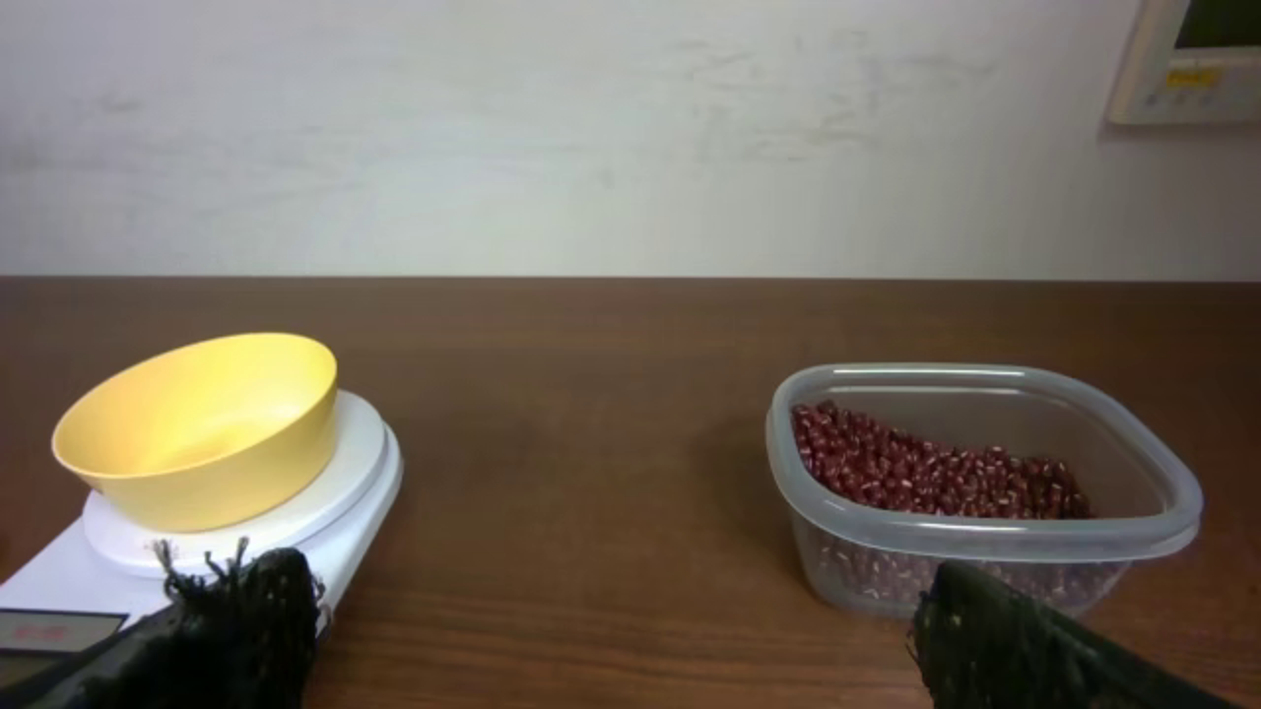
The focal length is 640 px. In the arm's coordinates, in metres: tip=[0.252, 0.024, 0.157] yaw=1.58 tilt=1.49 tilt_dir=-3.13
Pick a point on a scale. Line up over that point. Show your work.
Scale: pixel (85, 589)
Where the gripper would land: below the picture
Offset right in the picture ≈ -0.249 m
Offset up in the picture ≈ 0.127 m
Picture right, in the arm's axes = (cos(yaw), sin(yaw)) = (cos(1.58), sin(1.58)) = (-0.009, 1.000)
Picture up, in the arm's axes = (-sin(yaw), cos(yaw)) = (-1.000, -0.009)
Move = offset right * picture right + offset up * picture up = -0.249 * (-0.009, 1.000) + 0.127 * (-1.000, -0.009) = (-0.125, -0.250) m
Goal = tip + move = (0.252, 0.024) + (-0.125, -0.250) = (0.127, -0.226) m
Distance to move = sqrt((-0.125)^2 + (-0.250)^2) = 0.280 m
Already lined up (within 0.02 m)? 0.280 >= 0.02, so no
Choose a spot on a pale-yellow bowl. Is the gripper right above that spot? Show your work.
Pale-yellow bowl: pixel (194, 436)
Where the gripper would land: below the picture
Offset right in the picture ≈ -0.240 m
Offset up in the picture ≈ 0.208 m
Picture right, in the arm's axes = (cos(yaw), sin(yaw)) = (cos(1.58), sin(1.58)) = (-0.009, 1.000)
Picture up, in the arm's axes = (-sin(yaw), cos(yaw)) = (-1.000, -0.009)
Move = offset right * picture right + offset up * picture up = -0.240 * (-0.009, 1.000) + 0.208 * (-1.000, -0.009) = (-0.206, -0.242) m
Goal = tip + move = (0.252, 0.024) + (-0.206, -0.242) = (0.046, -0.218) m
Distance to move = sqrt((-0.206)^2 + (-0.242)^2) = 0.318 m
Lined up (within 0.02 m)? 0.318 >= 0.02, so no
